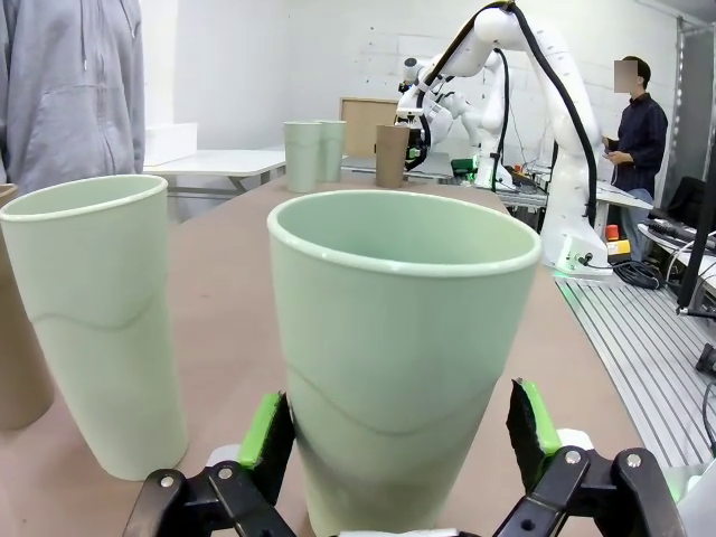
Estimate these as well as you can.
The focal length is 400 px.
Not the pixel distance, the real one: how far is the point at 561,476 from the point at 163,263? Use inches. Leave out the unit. 7.0
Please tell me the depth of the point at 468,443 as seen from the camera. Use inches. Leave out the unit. 5.3
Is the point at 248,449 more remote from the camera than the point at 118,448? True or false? False
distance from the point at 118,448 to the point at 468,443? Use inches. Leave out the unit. 7.1
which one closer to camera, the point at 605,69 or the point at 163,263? point at 163,263
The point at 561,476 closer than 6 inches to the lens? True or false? True
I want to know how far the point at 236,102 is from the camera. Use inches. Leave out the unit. 98.0
